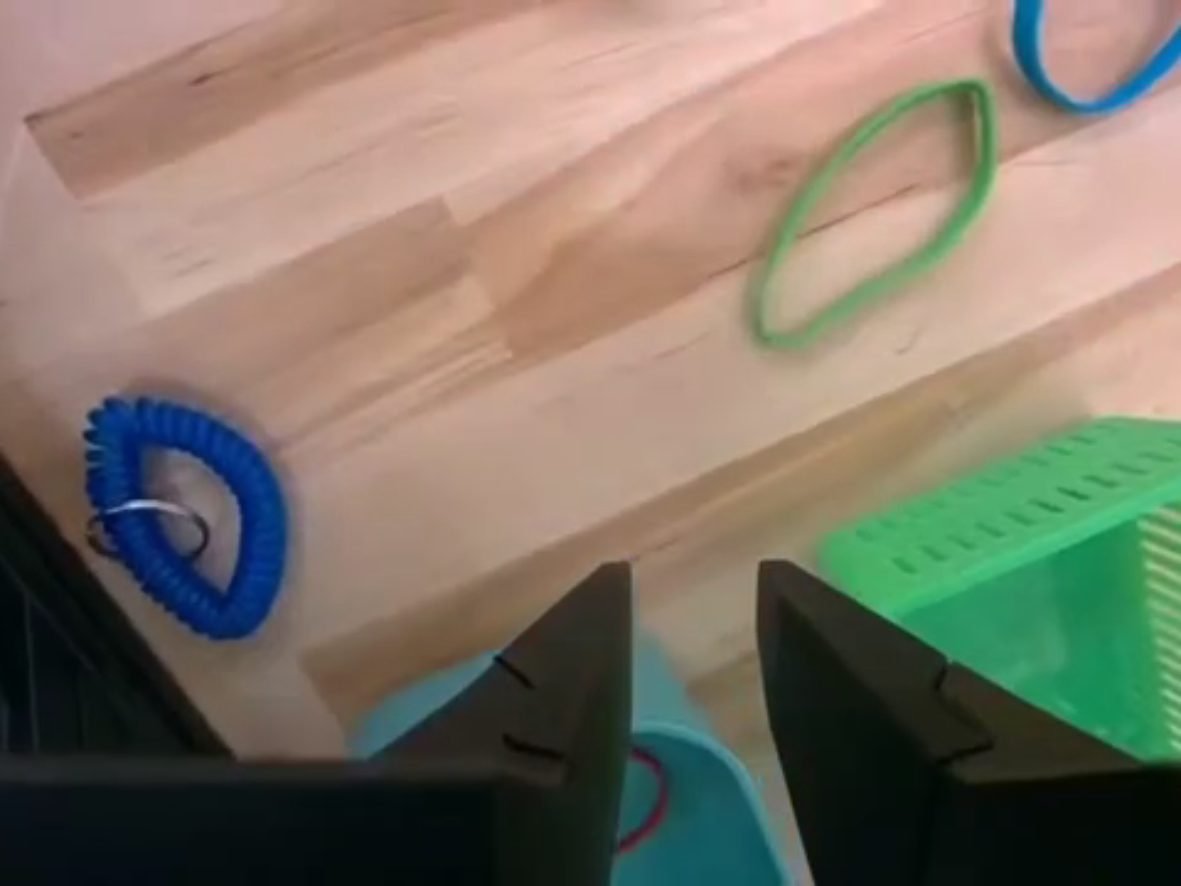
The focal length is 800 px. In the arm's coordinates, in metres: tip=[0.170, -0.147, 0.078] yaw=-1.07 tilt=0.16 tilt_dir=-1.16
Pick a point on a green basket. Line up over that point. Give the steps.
Green basket: pixel (1120, 569)
Spot straight below the gripper: (608, 394)
Gap right in the image ≈ 0.153 m
Gap up in the image ≈ -0.061 m
Image right, in the arm's axes = (cos(yaw), sin(yaw)) = (cos(-1.07), sin(-1.07)) = (0.480, -0.877)
Image up, in the arm's axes = (-sin(yaw), cos(yaw)) = (0.877, 0.480)
Move = gap right * image right + gap up * image up = 0.153 * (0.480, -0.877) + (-0.061) * (0.877, 0.480) = (0.020, -0.163) m
New position = tip + move = (0.170, -0.147) + (0.020, -0.163) = (0.190, -0.310) m
Length of the move = sqrt(0.020^2 + (-0.163)^2) = 0.164 m
Lined up before the move (within 0.02 m)? 0.164 >= 0.02, so no
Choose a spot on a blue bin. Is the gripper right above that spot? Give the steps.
Blue bin: pixel (709, 845)
Spot straight below the gripper: (608, 394)
Gap right in the image ≈ 0.028 m
Gap up in the image ≈ -0.142 m
Image right, in the arm's axes = (cos(yaw), sin(yaw)) = (cos(-1.07), sin(-1.07)) = (0.480, -0.877)
Image up, in the arm's axes = (-sin(yaw), cos(yaw)) = (0.877, 0.480)
Move = gap right * image right + gap up * image up = 0.028 * (0.480, -0.877) + (-0.142) * (0.877, 0.480) = (-0.111, -0.093) m
New position = tip + move = (0.170, -0.147) + (-0.111, -0.093) = (0.059, -0.240) m
Length of the move = sqrt((-0.111)^2 + (-0.093)^2) = 0.145 m
Lined up (within 0.02 m)? 0.145 >= 0.02, so no
